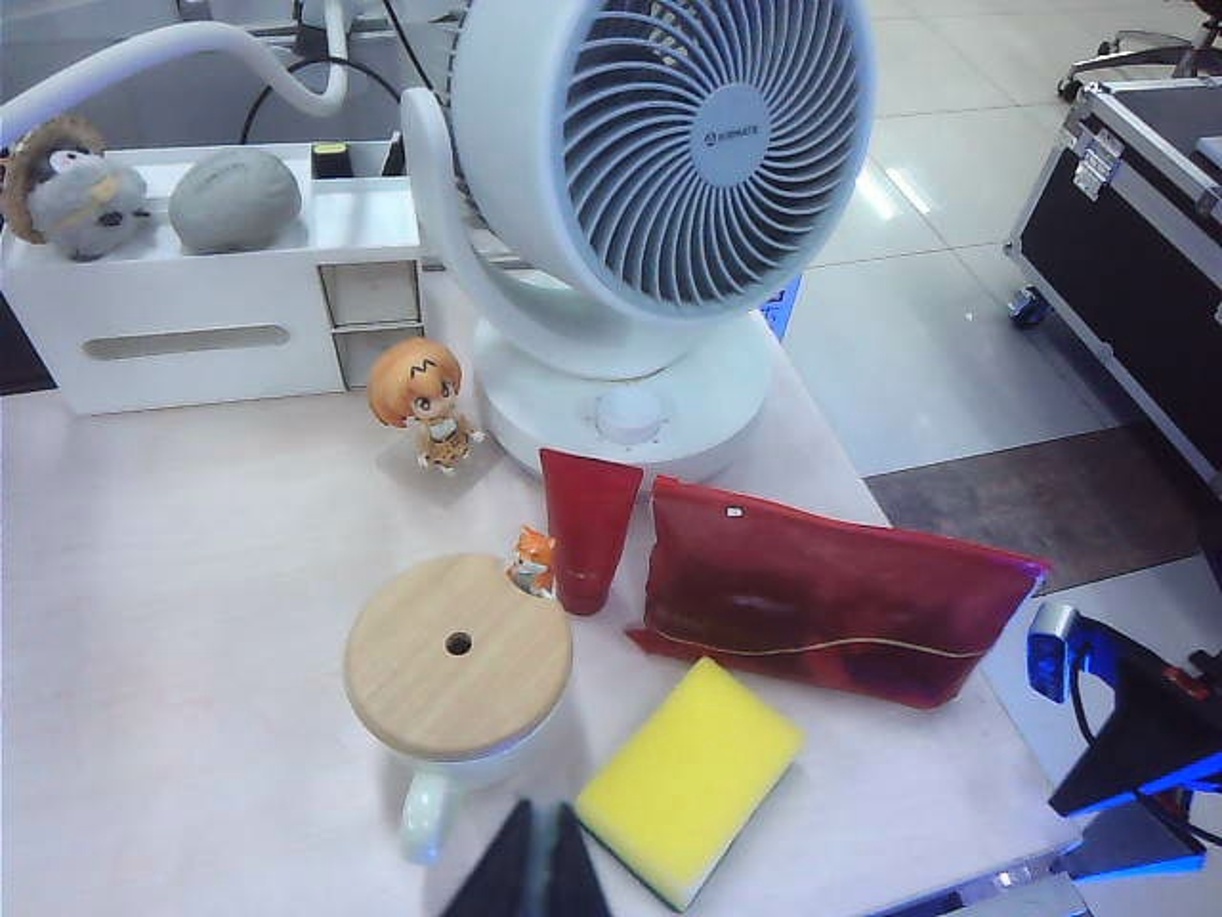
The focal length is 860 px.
- Is it wrong to say that the small orange figurine at <417, 373> sits left of the sponge at <669, 803> from the camera's point of view?
A. yes B. no
- B
- Which of the sponge at <669, 803> or the small orange figurine at <417, 373> leaves more empty space between itself and the bottom of the image?
A. the sponge B. the small orange figurine
- B
- From the camera's view, does putting your hand on the right side of the wooden lid at <455, 660> and pushing move the wooden lid at <455, 660> toward the sponge at <669, 803>?
A. yes B. no
- B
- Treating the image as a 2D array with row 0 at the bottom, is the sponge at <669, 803> in a lower-numbered row than the wooden lid at <455, 660>?
A. no B. yes
- B
- Suppose a half-photo thumbnail must include the small orange figurine at <417, 373>. Which half, right or left, should it show?
A. left B. right
- A
